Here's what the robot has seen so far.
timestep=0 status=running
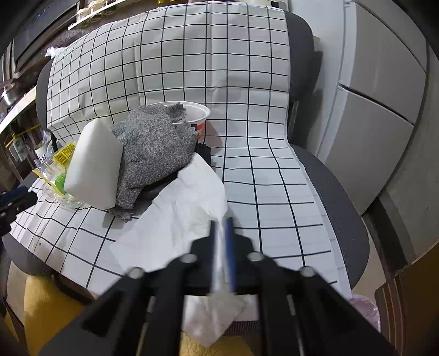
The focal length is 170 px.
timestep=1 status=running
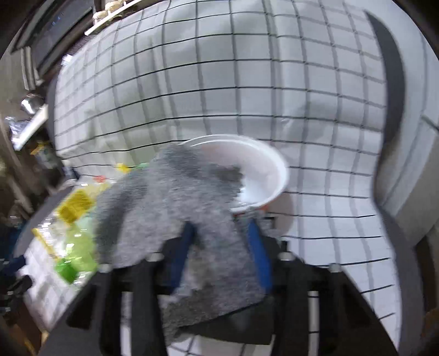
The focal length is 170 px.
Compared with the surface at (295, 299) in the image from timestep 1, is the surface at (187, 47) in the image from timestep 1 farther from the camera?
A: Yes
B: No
A: Yes
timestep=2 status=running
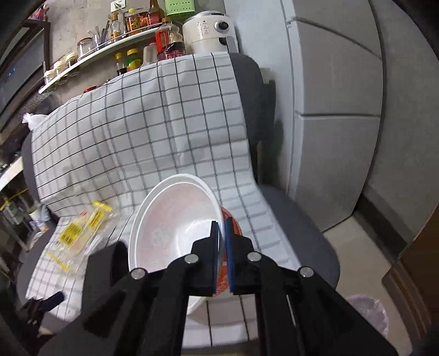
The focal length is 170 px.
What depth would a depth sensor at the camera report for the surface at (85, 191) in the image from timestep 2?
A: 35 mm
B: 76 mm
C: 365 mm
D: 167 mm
C: 365 mm
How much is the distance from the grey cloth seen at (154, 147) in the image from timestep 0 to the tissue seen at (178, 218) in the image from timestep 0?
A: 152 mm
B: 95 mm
B: 95 mm
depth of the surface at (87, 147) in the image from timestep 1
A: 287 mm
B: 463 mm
A: 287 mm
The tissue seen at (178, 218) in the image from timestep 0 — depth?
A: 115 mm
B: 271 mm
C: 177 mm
C: 177 mm
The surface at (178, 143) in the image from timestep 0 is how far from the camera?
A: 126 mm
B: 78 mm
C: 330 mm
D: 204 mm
D: 204 mm
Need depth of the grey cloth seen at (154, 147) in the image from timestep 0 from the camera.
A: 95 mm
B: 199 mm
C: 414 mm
B: 199 mm
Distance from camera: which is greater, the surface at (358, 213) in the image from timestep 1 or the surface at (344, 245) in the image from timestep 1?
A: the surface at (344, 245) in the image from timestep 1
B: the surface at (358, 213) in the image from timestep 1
B: the surface at (358, 213) in the image from timestep 1
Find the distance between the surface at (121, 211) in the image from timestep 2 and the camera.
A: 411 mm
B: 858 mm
A: 411 mm
